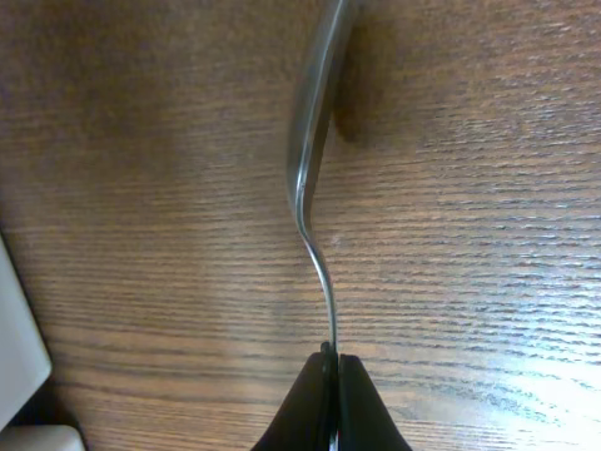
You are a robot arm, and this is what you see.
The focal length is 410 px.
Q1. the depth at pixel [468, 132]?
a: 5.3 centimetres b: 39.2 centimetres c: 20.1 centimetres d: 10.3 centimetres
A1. d

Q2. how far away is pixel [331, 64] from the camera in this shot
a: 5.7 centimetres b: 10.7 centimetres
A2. b

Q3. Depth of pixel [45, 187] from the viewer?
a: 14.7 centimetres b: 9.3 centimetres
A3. a

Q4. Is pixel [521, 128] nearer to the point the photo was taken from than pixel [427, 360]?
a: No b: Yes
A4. b

